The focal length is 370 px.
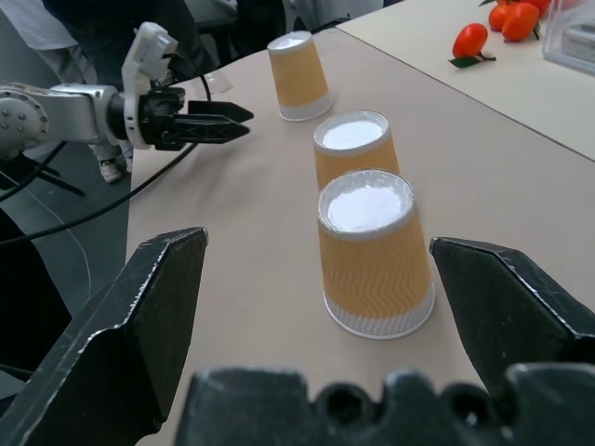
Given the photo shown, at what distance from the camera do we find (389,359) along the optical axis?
21.4 cm

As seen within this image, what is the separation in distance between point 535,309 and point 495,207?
24.1cm

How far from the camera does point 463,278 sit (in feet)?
0.282

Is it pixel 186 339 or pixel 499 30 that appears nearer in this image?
pixel 186 339

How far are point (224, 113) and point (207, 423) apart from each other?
1.360 feet

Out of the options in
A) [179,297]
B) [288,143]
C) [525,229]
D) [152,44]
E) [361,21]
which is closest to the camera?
[179,297]

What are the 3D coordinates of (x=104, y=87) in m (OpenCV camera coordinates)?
(-0.192, -0.135, 0.373)

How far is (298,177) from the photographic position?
0.370 meters

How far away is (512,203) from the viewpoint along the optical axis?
0.276 m

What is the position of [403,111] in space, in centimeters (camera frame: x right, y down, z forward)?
(12.6, -12.4, 41.7)

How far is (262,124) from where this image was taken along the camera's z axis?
0.477 meters

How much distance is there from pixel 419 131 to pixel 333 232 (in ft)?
0.796

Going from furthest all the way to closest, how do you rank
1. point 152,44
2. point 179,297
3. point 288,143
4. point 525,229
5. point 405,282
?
point 288,143 → point 152,44 → point 525,229 → point 405,282 → point 179,297

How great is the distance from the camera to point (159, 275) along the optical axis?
2.65 inches

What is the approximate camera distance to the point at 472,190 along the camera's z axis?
11.65 inches

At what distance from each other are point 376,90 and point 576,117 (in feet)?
0.714

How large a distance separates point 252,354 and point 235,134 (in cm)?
23.3

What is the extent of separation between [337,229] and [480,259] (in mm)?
106

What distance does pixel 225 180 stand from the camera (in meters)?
0.397

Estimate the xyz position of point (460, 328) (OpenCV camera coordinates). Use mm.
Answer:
(41, 26, 90)

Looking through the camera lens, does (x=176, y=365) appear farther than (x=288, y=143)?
No

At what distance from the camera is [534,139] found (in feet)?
1.061

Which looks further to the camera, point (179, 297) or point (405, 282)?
point (405, 282)
